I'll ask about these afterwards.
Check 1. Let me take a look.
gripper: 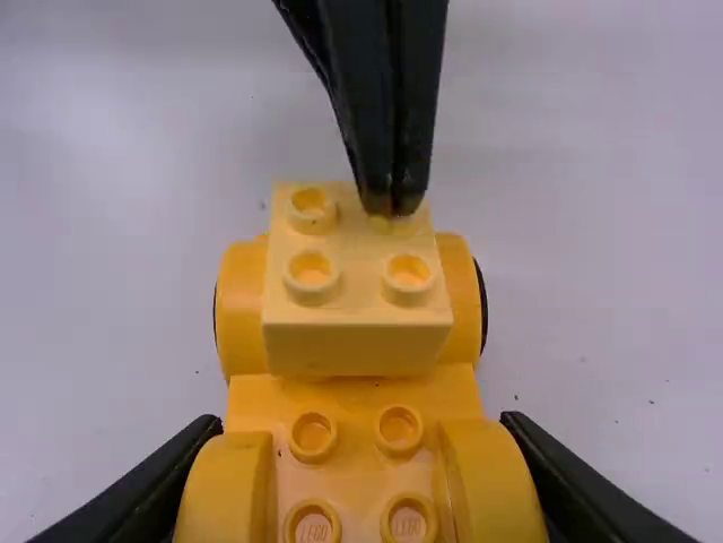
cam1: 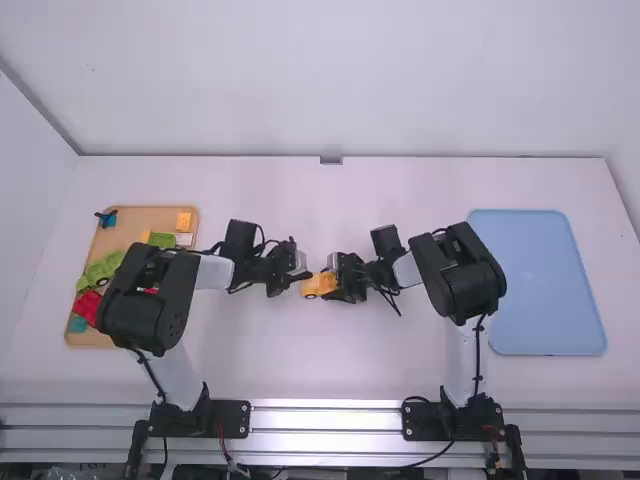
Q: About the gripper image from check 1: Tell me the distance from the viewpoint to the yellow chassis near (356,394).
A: 89 millimetres
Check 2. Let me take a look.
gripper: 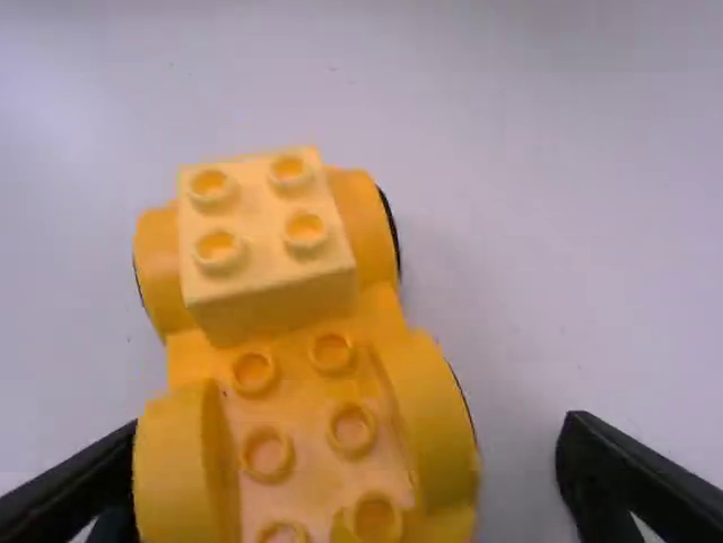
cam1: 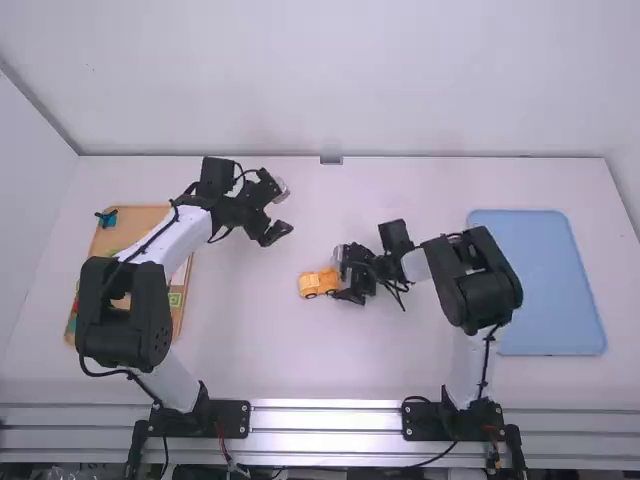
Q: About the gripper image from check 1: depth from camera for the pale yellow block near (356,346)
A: 79 millimetres
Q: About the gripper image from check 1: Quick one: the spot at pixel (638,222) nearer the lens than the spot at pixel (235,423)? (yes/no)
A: no
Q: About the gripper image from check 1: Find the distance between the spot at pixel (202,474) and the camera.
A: 70 millimetres
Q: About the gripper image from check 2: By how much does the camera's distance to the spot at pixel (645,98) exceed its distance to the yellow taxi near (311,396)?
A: 86 millimetres
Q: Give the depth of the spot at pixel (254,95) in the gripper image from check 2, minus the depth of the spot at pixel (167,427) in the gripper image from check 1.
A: 64 millimetres
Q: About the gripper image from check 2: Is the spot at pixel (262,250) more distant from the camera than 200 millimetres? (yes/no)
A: no
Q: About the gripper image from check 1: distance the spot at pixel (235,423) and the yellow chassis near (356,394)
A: 24 millimetres
